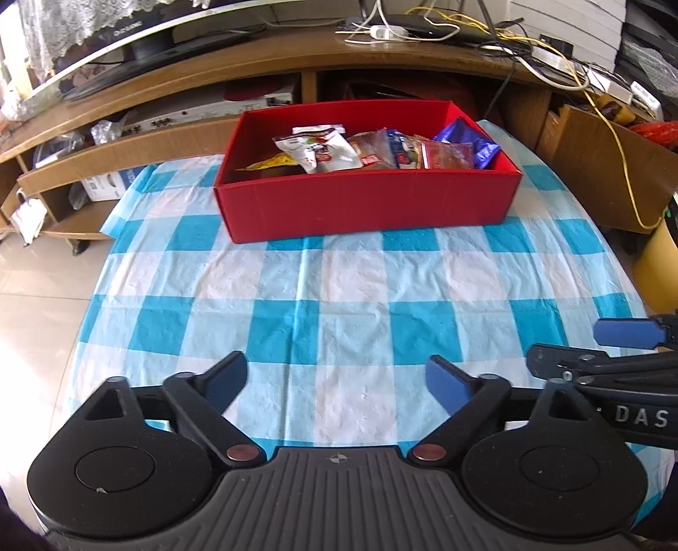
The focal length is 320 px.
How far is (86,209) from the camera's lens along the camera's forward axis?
59.2 cm

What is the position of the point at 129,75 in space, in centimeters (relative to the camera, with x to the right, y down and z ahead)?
(-40.3, -40.5, 40.8)

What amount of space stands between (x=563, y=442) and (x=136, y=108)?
0.661 metres

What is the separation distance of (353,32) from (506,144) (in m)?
0.311

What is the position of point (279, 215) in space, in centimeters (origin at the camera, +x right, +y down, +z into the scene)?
(-5.2, -6.2, 27.6)

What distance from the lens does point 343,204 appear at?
0.894 ft

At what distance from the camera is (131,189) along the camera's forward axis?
0.441 metres

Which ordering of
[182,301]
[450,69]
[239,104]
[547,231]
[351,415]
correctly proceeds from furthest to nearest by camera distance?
[239,104]
[450,69]
[547,231]
[182,301]
[351,415]

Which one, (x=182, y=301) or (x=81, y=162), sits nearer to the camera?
(x=182, y=301)

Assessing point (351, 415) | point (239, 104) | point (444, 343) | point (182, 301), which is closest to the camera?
point (351, 415)

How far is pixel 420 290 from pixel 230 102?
1.271ft

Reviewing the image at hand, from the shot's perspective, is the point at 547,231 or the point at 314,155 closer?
the point at 314,155

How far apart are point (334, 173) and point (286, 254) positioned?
0.087 m

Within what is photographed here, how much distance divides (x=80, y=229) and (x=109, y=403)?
0.732 metres

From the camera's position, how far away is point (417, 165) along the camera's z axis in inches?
12.04

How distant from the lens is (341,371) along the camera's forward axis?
0.222 metres

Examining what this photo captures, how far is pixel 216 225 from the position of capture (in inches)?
12.47

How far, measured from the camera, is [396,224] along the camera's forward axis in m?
0.297

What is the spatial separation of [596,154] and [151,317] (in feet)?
2.256

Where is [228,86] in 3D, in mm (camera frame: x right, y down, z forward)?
(-181, -327, 426)

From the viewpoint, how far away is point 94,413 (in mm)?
67

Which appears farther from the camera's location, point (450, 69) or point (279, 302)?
point (450, 69)

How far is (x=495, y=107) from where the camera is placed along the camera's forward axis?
53.0 centimetres
